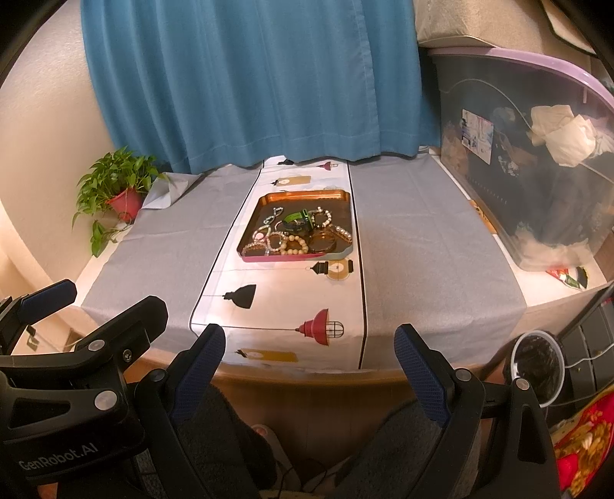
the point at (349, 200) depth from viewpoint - 60.1 centimeters
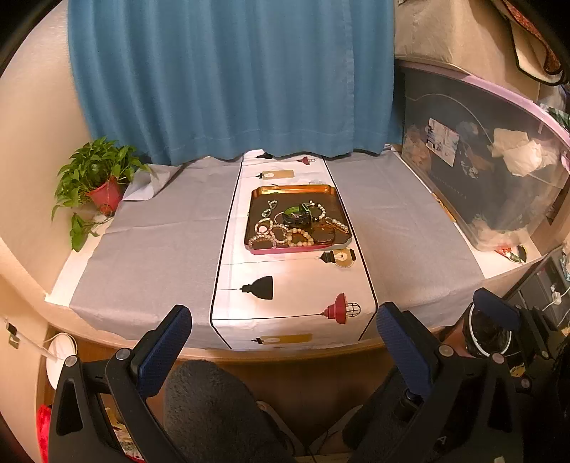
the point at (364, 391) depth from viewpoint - 67.5 centimeters
